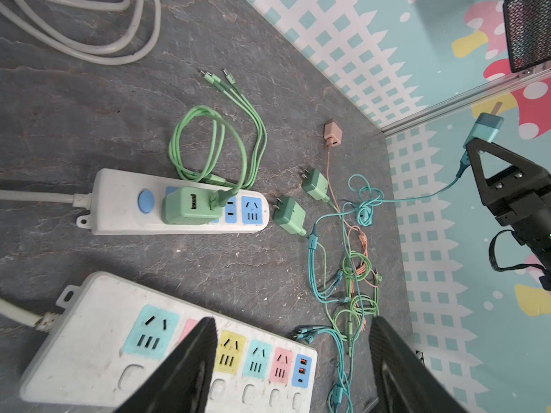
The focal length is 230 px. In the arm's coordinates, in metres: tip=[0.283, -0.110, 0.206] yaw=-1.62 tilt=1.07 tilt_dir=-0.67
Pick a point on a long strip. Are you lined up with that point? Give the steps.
Long strip: pixel (92, 350)
Spot straight below the gripper: (149, 307)
Error right in the picture ≈ -0.033 m
Error up in the picture ≈ -0.026 m
Picture right, in the arm's axes = (cos(yaw), sin(yaw)) = (cos(-1.62), sin(-1.62)) = (-0.049, -0.999)
Picture up, in the arm's axes = (-sin(yaw), cos(yaw)) = (0.999, -0.049)
Move = error right * picture right + error up * picture up = -0.033 * (-0.049, -0.999) + (-0.026) * (0.999, -0.049) = (-0.024, 0.034) m
New position = tip + move = (0.283, -0.110) + (-0.024, 0.034) = (0.259, -0.076) m
Length of the move = sqrt((-0.024)^2 + 0.034^2) = 0.042 m
Lined up (within 0.02 m)? 0.042 >= 0.02, so no
